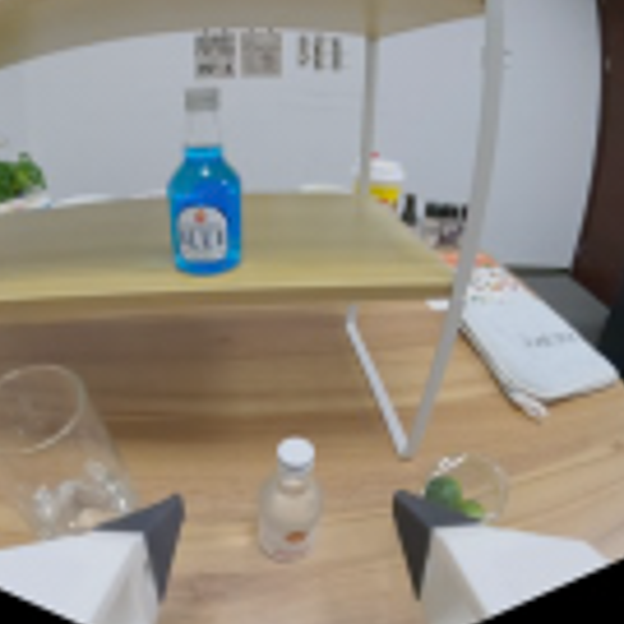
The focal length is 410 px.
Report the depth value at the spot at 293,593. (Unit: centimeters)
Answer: ~20.6 cm
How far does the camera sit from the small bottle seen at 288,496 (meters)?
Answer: ~0.196 m
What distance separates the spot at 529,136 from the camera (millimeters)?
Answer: ~2056 mm
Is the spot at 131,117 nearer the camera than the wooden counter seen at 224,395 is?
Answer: no
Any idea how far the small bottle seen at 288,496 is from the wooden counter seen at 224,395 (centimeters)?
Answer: ~18.3 cm
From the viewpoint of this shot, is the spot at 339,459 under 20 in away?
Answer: yes
